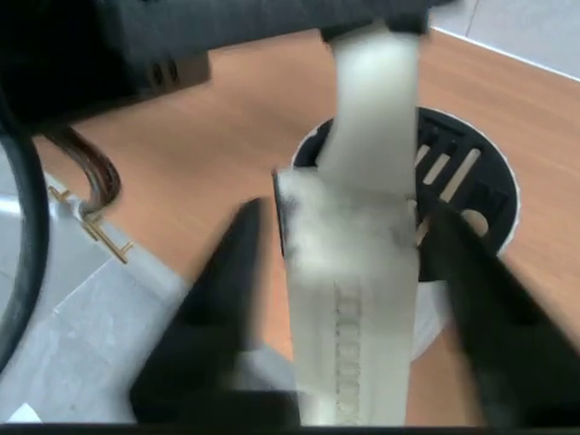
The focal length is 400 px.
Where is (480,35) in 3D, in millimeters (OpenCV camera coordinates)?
(314, -300, 628)

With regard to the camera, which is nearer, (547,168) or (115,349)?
(547,168)

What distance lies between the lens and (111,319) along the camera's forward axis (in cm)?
135.8

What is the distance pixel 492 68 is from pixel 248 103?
0.41 m

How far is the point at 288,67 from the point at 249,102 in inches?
4.59

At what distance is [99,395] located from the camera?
48.89 inches

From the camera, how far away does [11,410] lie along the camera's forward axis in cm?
127.6

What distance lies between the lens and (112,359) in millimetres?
1289

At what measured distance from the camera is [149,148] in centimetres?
60.3

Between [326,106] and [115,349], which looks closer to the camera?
[326,106]

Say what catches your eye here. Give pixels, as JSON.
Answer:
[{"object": "holder", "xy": [477, 181]}, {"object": "spatula", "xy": [354, 301]}]

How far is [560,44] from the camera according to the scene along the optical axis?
1.830ft

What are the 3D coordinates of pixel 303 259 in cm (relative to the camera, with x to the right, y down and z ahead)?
(0.5, 1.3, 12.5)

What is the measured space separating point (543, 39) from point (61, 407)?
153.2cm

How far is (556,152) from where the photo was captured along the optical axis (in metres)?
0.54

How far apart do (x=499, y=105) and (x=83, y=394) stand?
1.37m

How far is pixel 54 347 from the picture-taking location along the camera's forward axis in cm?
134.8
